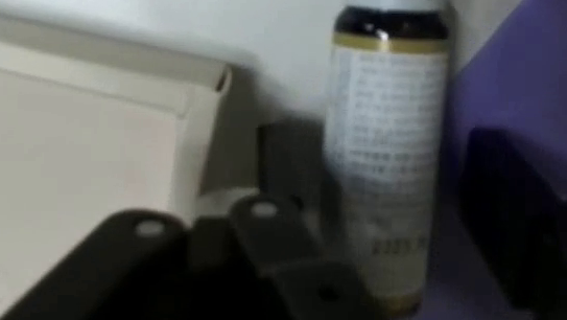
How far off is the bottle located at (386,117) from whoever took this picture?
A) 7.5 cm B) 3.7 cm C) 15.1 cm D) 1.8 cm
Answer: C
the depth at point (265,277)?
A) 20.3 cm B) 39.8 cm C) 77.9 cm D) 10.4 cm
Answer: D
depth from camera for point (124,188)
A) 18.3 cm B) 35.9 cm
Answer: A
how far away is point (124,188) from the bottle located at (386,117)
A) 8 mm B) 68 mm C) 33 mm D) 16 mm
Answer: B
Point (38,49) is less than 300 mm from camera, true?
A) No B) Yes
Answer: B
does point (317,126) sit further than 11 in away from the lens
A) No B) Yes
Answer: A
